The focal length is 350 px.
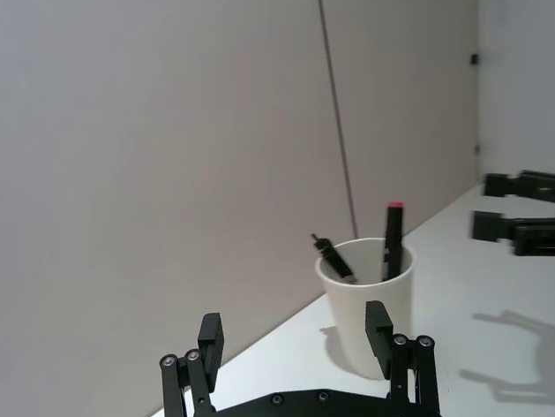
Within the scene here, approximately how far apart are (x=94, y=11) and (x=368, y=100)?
351 millimetres

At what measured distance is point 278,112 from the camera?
15.55 inches

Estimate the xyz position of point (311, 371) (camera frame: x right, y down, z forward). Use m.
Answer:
(0.034, 0.162, 0.348)

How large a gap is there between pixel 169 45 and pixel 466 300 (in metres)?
0.418

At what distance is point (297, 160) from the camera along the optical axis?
16.58 inches

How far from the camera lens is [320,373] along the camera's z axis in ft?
1.129

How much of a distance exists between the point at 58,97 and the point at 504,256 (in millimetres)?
553

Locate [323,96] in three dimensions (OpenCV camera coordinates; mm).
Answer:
(58, -141, 436)

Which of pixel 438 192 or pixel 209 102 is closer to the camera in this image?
pixel 209 102

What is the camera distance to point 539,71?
61.1 centimetres

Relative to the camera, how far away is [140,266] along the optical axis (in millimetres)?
317

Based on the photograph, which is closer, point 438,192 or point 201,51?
point 201,51

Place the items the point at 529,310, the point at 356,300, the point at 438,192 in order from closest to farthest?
the point at 356,300, the point at 529,310, the point at 438,192

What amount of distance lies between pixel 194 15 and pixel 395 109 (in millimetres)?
337

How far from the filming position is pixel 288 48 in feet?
1.292

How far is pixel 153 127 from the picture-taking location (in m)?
0.311

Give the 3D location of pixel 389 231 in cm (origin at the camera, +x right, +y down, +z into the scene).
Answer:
(10.0, 2.0, 30.9)

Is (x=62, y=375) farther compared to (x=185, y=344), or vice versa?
(x=185, y=344)

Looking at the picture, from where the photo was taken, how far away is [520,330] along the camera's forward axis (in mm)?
346

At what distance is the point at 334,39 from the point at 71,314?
0.416 metres

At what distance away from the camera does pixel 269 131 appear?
0.390 meters

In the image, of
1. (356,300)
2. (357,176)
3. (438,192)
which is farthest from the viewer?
(438,192)

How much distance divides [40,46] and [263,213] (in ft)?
0.814
